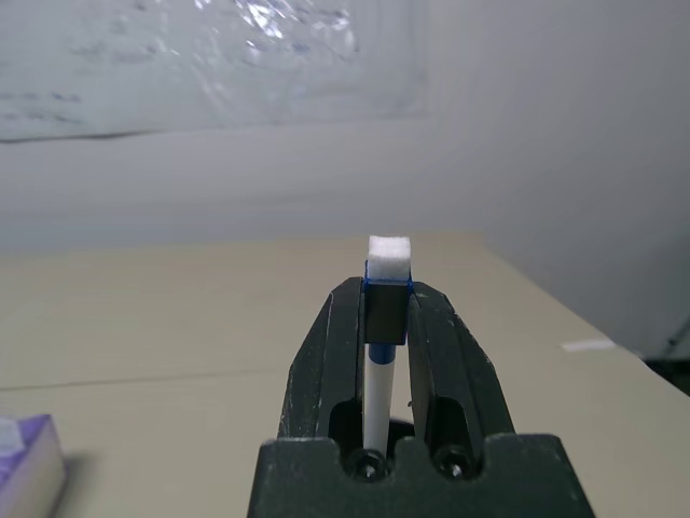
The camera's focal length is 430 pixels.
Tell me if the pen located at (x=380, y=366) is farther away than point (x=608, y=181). nope
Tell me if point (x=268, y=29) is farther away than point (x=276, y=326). yep
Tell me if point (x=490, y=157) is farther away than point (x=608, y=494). yep
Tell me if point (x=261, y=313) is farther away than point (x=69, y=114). nope
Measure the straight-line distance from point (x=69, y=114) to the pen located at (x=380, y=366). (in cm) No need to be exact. ~148 cm
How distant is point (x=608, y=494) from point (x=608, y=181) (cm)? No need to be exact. ~142 cm
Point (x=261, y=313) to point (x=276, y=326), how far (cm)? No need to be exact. ~5 cm
